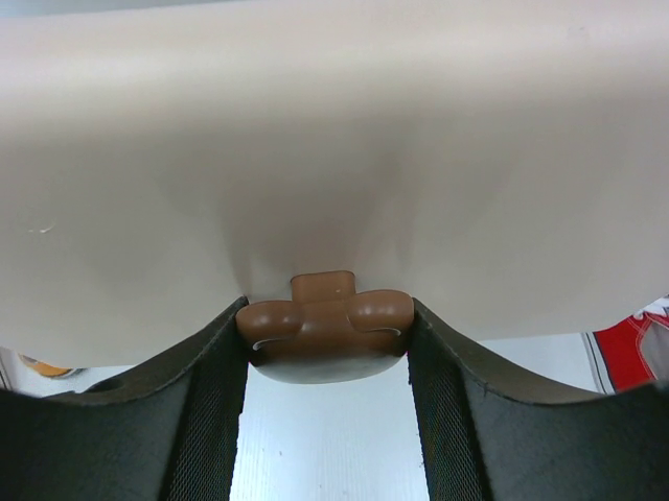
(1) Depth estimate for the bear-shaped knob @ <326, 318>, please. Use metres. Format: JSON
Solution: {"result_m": 0.115}
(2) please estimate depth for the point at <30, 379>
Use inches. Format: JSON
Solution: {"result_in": 20.2}
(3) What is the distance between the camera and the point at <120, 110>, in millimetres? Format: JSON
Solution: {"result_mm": 83}
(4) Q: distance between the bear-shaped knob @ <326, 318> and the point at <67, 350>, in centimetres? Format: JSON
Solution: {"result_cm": 13.9}
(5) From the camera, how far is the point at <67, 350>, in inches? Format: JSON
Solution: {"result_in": 7.2}
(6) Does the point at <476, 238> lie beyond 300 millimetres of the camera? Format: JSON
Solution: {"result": false}
